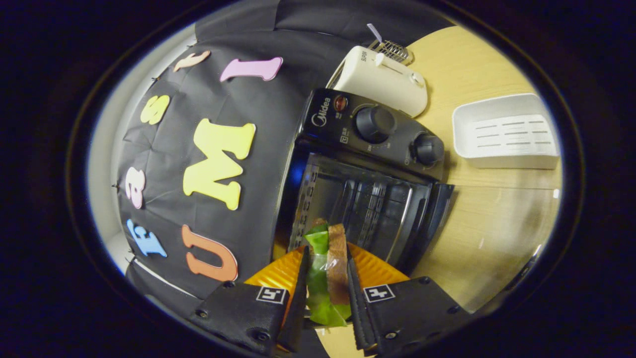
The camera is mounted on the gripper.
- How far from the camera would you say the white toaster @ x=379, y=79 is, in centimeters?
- 17.8 centimeters
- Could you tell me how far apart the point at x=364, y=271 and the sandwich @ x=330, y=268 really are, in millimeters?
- 28 millimeters
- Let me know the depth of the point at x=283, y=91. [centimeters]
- 51.4 centimeters
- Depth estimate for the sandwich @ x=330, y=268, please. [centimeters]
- 10.3 centimeters
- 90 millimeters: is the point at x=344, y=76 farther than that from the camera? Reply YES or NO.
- YES
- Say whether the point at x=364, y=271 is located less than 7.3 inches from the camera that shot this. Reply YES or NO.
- YES
